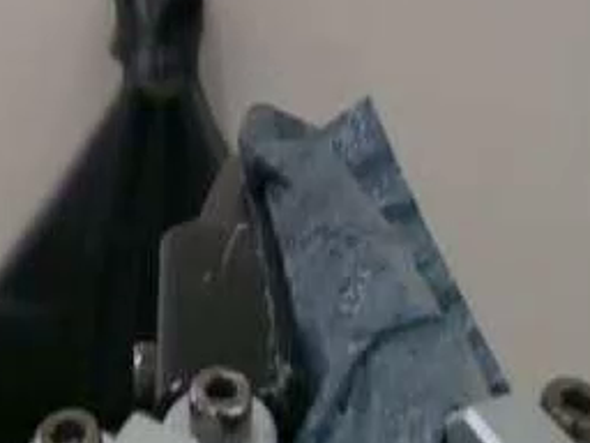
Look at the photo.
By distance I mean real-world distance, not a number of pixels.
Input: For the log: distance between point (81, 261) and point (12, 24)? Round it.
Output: 0.15m
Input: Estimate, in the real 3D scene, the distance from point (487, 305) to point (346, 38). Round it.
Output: 0.15m
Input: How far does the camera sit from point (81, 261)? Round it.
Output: 0.48m
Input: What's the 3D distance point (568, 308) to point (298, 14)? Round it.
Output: 0.20m
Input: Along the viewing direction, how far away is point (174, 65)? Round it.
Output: 0.46m
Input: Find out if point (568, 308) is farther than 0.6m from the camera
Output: no
